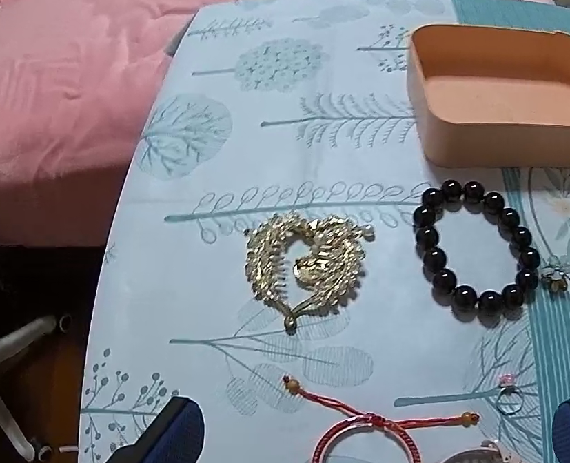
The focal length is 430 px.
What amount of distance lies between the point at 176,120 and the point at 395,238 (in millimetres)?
219

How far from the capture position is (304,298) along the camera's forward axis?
0.25 metres

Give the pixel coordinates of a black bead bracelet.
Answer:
(476,251)

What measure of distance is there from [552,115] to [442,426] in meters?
0.28

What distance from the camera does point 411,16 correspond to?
1.330 feet

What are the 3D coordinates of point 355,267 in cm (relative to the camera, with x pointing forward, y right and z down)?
(25.6, 4.3, 2.2)

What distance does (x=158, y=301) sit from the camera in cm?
27.1

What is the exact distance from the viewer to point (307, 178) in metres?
0.30

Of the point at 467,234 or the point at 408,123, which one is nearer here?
the point at 467,234

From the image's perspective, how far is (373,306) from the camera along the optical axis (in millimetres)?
244

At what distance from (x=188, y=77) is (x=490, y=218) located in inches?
12.04

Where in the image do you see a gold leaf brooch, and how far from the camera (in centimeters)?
(304, 264), 26.1 centimeters

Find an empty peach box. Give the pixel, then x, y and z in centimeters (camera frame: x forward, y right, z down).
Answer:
(521,103), at (31.6, 19.8, -11.9)

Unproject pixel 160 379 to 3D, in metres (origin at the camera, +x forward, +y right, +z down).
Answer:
(0.243, -0.080, 0.088)

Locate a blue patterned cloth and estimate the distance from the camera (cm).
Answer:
(307, 147), 31.8 cm

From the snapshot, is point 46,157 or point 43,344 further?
point 43,344

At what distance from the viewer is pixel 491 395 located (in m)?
0.20

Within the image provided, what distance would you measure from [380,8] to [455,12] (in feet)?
0.28

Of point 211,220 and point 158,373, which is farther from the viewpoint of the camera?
point 211,220

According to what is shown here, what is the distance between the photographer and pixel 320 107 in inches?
13.38

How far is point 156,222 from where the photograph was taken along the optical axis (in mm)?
305
